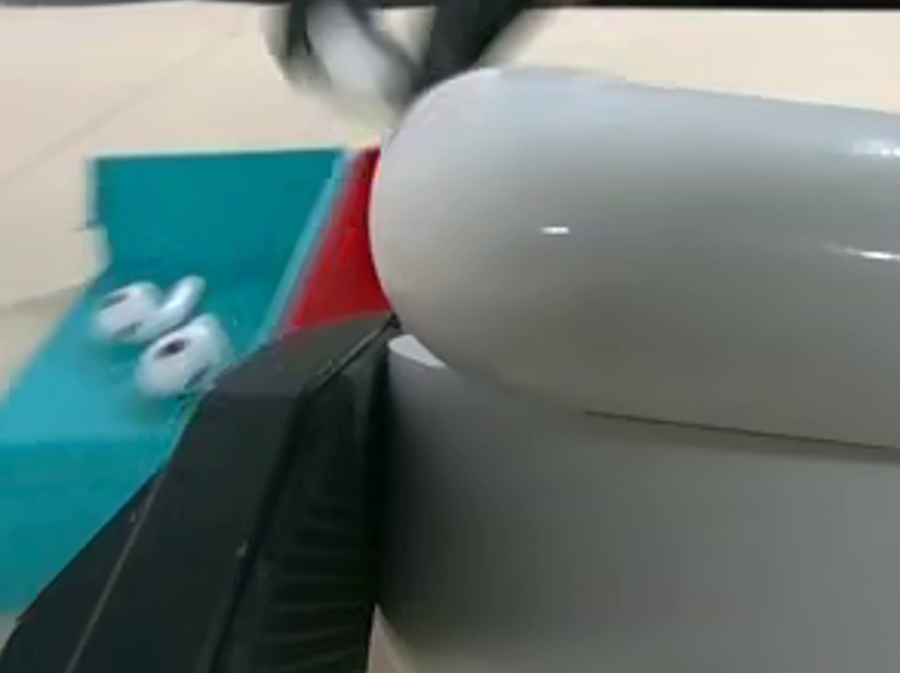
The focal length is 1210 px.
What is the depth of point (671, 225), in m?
0.074
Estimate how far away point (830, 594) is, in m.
0.080
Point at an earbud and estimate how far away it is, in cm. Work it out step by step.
Pixel: (185, 361)
Edges: (140, 386), (226, 338)
Size in the image = √((226 − 140)² + (386 − 338)²) = 98 px
True size ≈ 2.3 cm
Depth = focal length × true size ÷ size in the image = 1210 × 2.3 ÷ 98 = 28.4 cm
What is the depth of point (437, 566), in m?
0.085
